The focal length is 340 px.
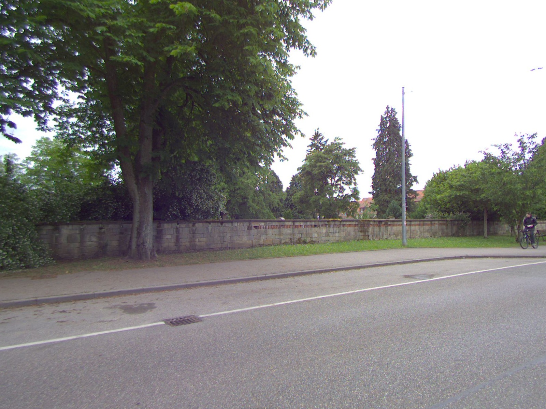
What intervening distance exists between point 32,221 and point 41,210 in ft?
1.81

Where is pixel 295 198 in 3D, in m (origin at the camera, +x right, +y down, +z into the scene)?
(3.94, -1.05, 59.24)

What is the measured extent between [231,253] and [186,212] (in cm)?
345

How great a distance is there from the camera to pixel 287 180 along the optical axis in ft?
236

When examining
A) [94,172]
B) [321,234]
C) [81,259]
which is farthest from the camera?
[321,234]

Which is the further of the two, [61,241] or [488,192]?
[488,192]

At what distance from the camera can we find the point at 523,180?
66.9 ft

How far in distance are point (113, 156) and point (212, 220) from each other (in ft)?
17.5

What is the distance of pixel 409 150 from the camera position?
56.2 metres

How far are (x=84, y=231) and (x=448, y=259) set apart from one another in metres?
13.8

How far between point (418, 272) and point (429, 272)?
43 centimetres

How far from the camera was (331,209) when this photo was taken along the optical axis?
53647 millimetres

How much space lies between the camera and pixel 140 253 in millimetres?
11457

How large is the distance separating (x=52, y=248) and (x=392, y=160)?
168 feet

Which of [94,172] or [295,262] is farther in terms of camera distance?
[94,172]

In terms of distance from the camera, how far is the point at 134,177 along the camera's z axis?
1168 centimetres

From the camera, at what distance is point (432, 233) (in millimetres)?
25760

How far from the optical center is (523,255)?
14.6 metres

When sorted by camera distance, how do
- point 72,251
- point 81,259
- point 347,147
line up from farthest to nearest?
point 347,147 → point 72,251 → point 81,259

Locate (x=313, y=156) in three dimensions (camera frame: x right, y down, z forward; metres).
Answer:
(6.59, -7.43, 54.72)

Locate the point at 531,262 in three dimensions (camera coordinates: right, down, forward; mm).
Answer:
(8981, 1954, 11904)

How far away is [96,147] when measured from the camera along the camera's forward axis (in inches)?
644

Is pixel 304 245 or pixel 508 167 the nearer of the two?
pixel 304 245
